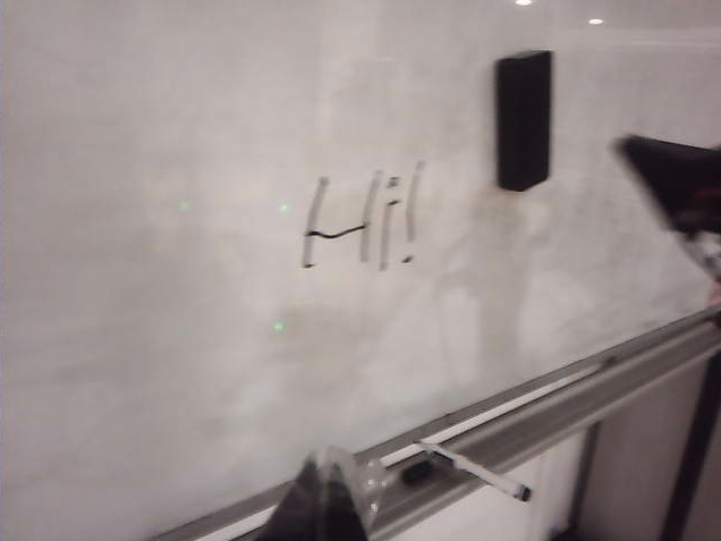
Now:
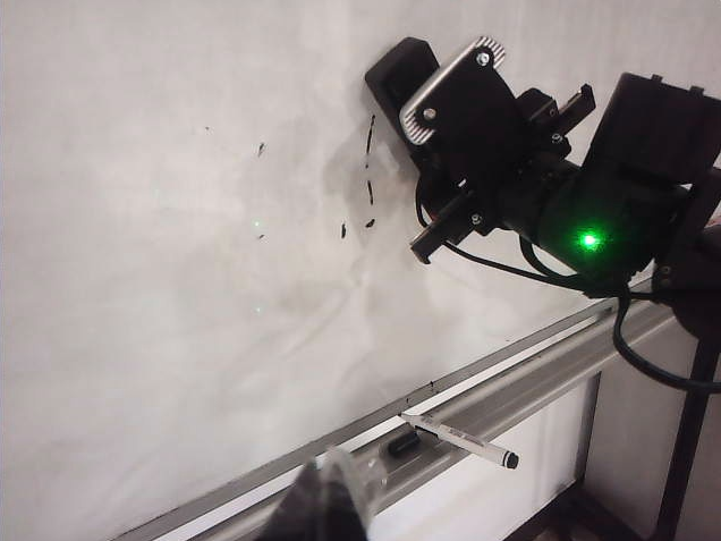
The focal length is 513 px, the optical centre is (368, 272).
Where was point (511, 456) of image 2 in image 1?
[525, 490]
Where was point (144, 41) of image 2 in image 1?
[235, 87]
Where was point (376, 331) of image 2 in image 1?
[402, 361]
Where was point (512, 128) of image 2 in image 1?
moved
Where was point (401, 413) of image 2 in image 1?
[419, 441]
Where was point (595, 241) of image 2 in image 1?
moved
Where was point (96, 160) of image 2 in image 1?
[183, 187]
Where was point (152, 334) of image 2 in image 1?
[208, 346]
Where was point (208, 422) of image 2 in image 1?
[245, 434]
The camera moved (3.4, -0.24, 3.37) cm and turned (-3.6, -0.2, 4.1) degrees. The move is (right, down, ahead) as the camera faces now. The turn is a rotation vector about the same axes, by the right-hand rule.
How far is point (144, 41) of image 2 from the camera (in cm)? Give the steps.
Same point in image 1: (235, 87)
Lens distortion: small
Corrected for the turn = (235, 87) rotated by (3.6, 0.2, -4.1) degrees = (219, 60)
Parallax in x = 219 - 144 = 75 px
Pixels from centre = 219 - 368 = -149 px
Depth = (focal length * move right - pixels from centre * move ahead) / parallax = (513 * 3.4 - (-149) * 3.37) / 75 = (1744.2 - (-502.13)) / 75 = 2246.33 / 75 = 30.0 cm
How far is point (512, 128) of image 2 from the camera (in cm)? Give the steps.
Same point in image 1: it moved, so can't triangulate
Estimated depth ≈ 33.7 cm
